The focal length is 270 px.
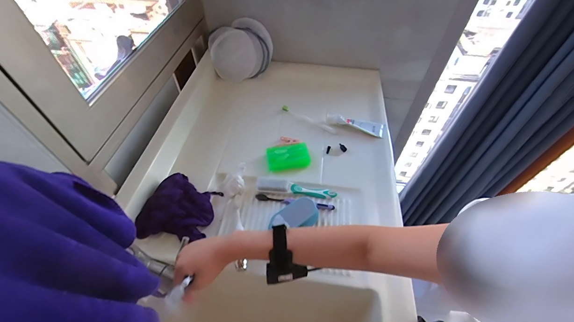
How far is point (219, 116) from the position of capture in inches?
32.31

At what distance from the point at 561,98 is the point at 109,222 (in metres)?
1.124

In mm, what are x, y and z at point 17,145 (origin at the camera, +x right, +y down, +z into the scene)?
(-357, -21, 356)

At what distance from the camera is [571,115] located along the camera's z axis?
2.676 feet

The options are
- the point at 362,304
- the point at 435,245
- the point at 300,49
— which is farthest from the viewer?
the point at 300,49

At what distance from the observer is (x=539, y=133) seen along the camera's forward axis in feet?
2.885

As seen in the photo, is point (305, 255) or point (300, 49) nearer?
point (305, 255)

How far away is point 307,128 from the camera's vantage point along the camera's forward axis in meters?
0.764

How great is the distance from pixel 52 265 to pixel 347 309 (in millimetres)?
561

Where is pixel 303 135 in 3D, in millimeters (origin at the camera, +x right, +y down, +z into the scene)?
(45, -73, 751)

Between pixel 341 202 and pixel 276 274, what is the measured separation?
245 millimetres

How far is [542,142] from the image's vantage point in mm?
900

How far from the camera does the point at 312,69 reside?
3.028 ft

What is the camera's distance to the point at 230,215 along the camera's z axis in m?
0.598

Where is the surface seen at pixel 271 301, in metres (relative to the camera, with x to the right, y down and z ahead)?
(-0.035, 0.327, 0.623)

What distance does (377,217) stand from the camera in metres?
0.602

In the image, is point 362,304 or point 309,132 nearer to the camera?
point 362,304

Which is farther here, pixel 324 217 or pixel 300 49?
pixel 300 49

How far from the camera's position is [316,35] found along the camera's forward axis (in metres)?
0.959

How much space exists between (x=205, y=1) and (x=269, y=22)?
25.6cm

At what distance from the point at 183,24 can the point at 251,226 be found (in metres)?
0.644

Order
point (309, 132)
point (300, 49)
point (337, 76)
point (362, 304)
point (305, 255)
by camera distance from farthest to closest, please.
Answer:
point (300, 49), point (337, 76), point (309, 132), point (362, 304), point (305, 255)

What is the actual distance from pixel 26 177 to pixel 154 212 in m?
0.345
